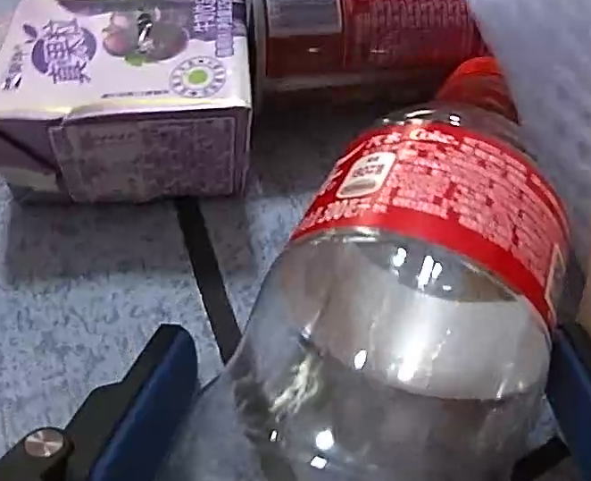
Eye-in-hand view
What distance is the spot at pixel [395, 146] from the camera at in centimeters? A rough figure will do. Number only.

11

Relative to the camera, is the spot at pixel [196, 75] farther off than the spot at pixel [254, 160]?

No

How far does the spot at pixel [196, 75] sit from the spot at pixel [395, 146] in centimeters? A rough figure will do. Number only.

5

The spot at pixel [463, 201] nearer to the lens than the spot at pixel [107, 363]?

Yes

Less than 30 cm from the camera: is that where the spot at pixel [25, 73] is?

Yes

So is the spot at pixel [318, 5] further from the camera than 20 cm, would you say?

No

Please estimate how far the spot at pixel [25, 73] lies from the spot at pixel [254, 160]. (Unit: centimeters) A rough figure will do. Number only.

7

